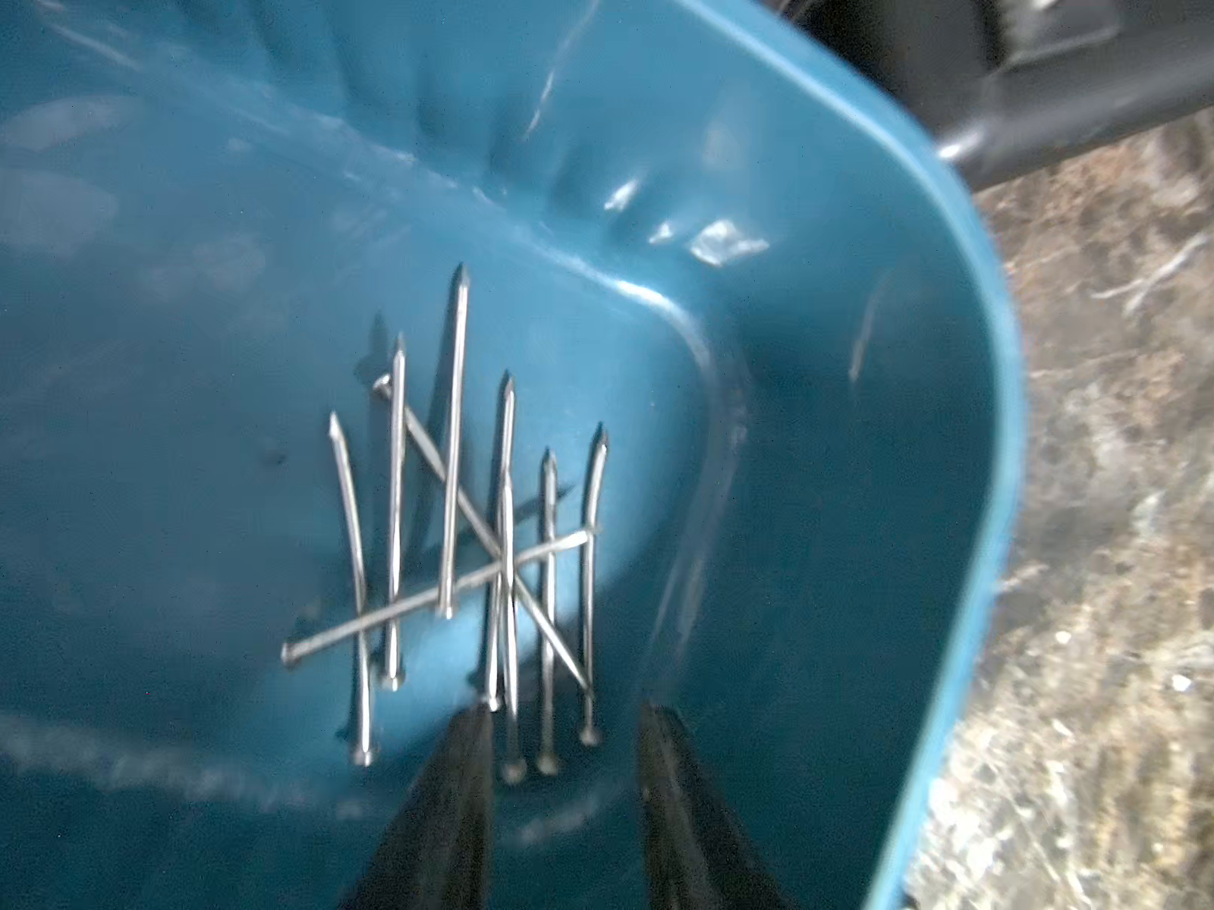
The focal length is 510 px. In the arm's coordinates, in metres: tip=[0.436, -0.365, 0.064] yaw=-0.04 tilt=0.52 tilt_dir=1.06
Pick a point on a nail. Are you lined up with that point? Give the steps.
Nail: at (461, 276)
Where the gripper would land: (533, 653)
Error right in the image ≈ -0.017 m
Error up in the image ≈ 0.087 m
Image right, in the arm's axes = (cos(yaw), sin(yaw)) = (cos(-0.04), sin(-0.04)) = (0.999, -0.040)
Image up, in the arm's axes = (-sin(yaw), cos(yaw)) = (0.040, 0.999)
Move = error right × image right + error up × image up = -0.017 × (0.999, -0.040) + 0.087 × (0.040, 0.999) = (-0.014, 0.088) m
New position = tip + move = (0.436, -0.365) + (-0.014, 0.088) = (0.422, -0.277) m
Length of the move = √((-0.014)² + 0.088²) = 0.089 m
Lined up (within 0.02 m)? 0.089 ≥ 0.02, so no
